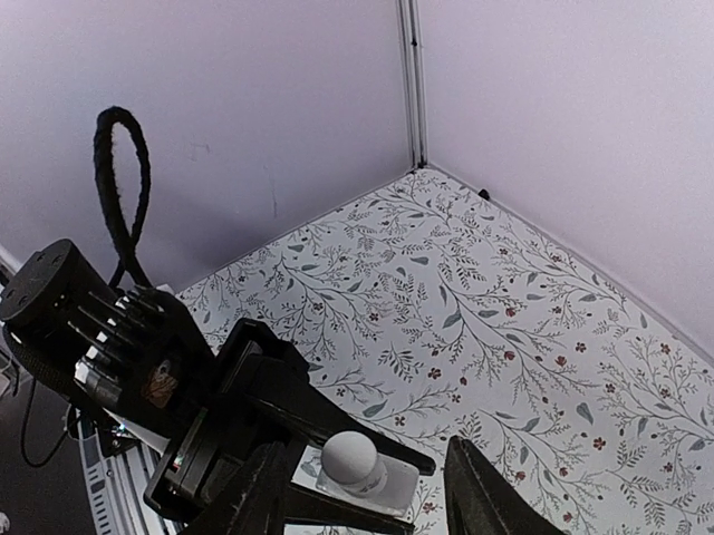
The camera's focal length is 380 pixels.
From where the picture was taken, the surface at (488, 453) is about 0.389 m away.
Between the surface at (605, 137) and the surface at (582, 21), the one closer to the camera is the surface at (582, 21).
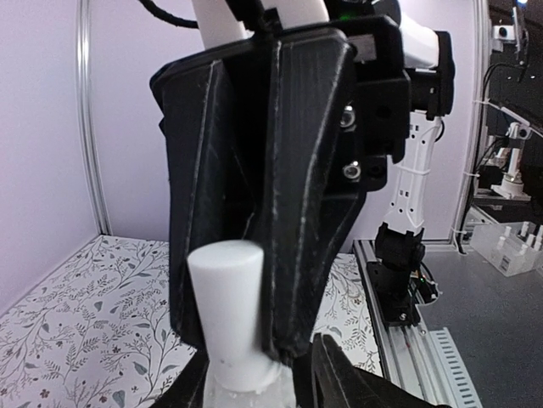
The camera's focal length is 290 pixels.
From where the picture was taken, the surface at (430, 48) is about 0.309 m away.
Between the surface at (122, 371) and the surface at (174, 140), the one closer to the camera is the surface at (174, 140).
